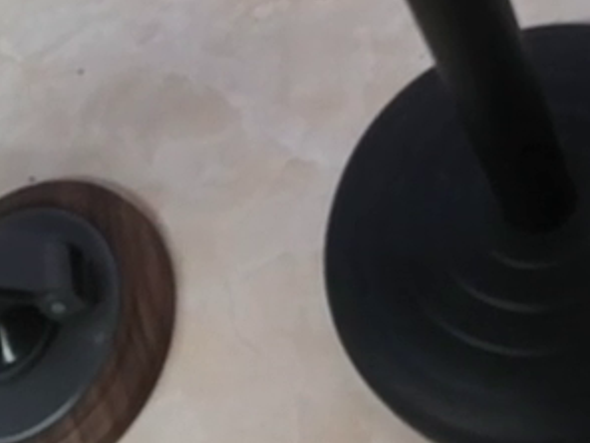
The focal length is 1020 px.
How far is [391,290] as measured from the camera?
0.232 metres

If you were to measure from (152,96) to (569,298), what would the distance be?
0.502ft

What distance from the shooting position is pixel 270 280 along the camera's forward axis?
0.267 meters

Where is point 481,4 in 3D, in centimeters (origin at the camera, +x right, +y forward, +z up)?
(2.8, 15.3, 3.3)

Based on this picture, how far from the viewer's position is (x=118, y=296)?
0.271m

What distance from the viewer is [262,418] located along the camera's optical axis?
25.0 cm

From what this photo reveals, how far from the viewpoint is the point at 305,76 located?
0.957 feet

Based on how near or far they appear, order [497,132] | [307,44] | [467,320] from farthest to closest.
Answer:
[307,44]
[467,320]
[497,132]

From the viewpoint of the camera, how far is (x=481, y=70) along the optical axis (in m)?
0.167

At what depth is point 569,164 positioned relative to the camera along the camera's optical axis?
8.88 inches

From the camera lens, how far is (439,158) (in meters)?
0.240

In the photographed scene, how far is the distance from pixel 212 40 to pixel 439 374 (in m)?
0.141

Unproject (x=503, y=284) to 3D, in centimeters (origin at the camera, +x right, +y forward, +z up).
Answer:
(4.5, 21.8, -1.4)

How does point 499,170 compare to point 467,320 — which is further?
point 467,320

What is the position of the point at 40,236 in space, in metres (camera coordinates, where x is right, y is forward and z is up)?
(-0.073, 0.290, -0.004)

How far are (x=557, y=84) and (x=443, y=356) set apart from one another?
7.3 centimetres

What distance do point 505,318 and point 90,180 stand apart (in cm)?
14.4

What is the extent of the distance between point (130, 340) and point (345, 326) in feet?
0.205

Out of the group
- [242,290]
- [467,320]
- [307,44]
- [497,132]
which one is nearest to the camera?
[497,132]

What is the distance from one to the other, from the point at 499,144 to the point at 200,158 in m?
0.124

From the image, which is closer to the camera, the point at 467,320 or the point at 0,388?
the point at 467,320

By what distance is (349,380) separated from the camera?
245 mm

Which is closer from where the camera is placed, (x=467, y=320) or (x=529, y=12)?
(x=467, y=320)
